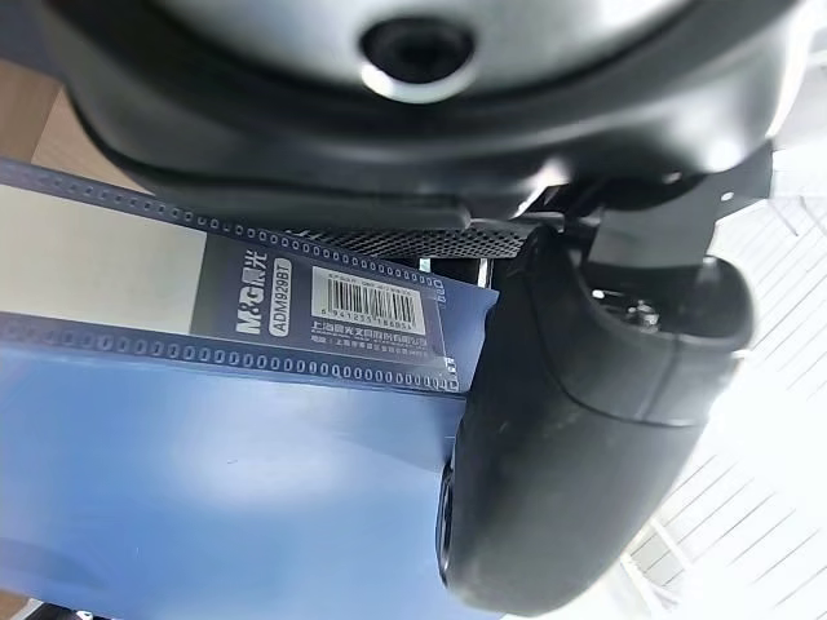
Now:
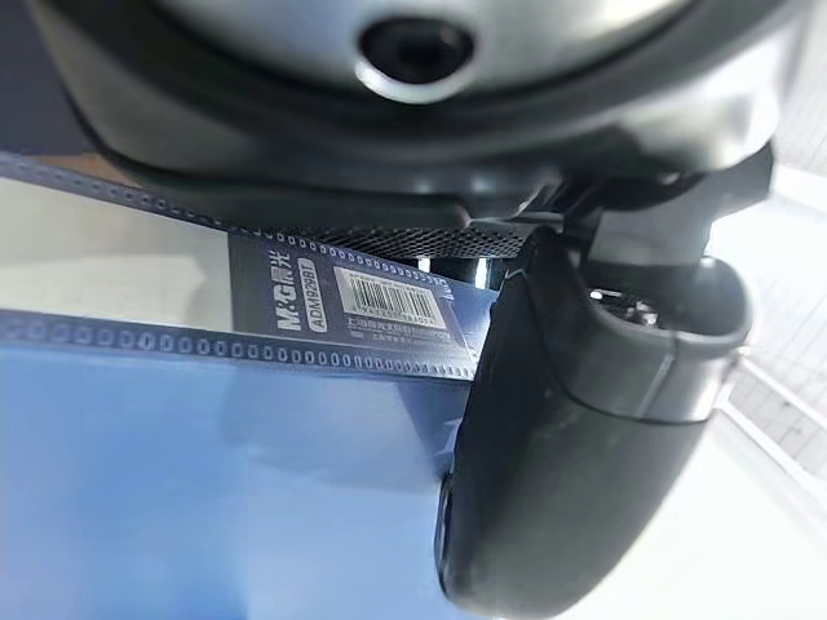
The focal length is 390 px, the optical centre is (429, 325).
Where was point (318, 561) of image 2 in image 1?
out of view
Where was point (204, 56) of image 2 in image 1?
on the gripper
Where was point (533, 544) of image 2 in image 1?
moved
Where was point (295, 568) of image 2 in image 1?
out of view
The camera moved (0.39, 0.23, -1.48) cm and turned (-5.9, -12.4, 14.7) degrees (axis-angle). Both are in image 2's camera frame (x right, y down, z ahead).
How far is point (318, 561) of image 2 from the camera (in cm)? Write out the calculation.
Match in image 1: out of view, so can't triangulate
Estimated depth ~ 12.8 cm
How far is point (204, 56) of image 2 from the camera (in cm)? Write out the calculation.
Match in image 1: it moves with the camera, so can't triangulate
Estimated depth ~ 4.3 cm
